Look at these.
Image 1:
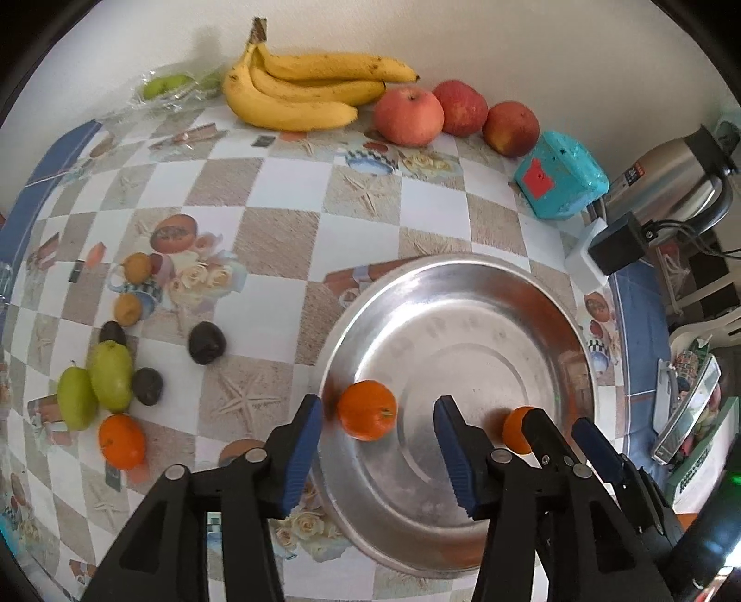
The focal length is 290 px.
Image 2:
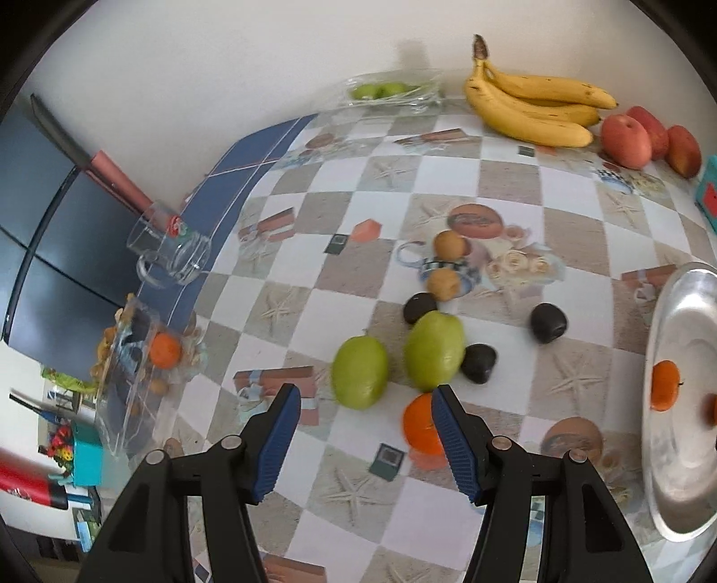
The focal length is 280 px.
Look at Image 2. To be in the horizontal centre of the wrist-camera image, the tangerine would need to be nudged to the right.
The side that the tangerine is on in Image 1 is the right.
